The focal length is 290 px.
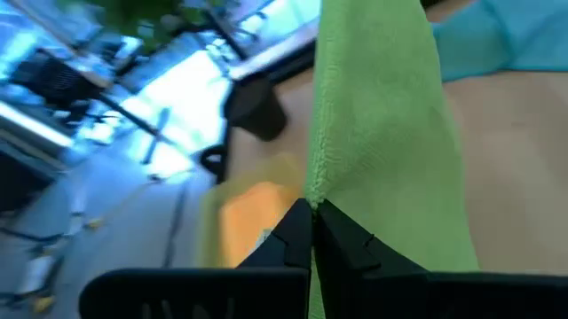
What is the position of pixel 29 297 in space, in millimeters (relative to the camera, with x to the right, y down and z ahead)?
(-2279, 1201, 2528)

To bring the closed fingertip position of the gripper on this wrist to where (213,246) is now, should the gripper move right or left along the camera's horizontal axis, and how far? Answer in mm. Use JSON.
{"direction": "left", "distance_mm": 123}

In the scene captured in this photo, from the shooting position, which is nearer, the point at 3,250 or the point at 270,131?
the point at 270,131

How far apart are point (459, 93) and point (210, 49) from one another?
2.916m

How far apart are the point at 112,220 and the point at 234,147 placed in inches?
99.09

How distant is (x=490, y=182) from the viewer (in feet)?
1.082

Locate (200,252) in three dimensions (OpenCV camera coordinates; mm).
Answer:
(-133, 138, 439)

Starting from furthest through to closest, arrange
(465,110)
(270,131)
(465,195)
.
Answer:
(270,131)
(465,110)
(465,195)

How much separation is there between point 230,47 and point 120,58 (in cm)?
77.1

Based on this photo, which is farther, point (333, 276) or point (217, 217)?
point (217, 217)

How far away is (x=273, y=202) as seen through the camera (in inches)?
15.73

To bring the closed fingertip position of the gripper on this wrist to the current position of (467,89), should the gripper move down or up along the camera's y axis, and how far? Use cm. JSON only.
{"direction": "up", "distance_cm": 12.2}

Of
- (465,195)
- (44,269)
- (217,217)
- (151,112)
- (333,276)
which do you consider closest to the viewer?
(333,276)

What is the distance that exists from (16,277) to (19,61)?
2.176 metres

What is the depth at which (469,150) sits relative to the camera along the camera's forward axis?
36.1cm

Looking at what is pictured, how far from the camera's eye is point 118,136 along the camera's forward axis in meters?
3.562

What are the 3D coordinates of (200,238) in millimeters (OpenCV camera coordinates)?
(-137, 121, 454)

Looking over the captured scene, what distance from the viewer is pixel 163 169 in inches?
99.95

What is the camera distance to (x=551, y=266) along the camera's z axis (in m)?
0.267

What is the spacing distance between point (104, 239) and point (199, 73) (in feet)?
6.112

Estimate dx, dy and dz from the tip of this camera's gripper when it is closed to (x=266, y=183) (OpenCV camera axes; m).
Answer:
(-0.040, 0.014, 0.327)

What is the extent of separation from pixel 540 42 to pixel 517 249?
10.82 inches

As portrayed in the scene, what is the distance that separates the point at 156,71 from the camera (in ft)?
11.645

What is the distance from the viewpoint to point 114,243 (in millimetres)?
2383

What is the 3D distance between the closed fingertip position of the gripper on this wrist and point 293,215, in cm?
2.5

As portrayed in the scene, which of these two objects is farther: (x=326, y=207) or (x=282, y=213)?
(x=282, y=213)

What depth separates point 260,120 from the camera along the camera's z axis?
524mm
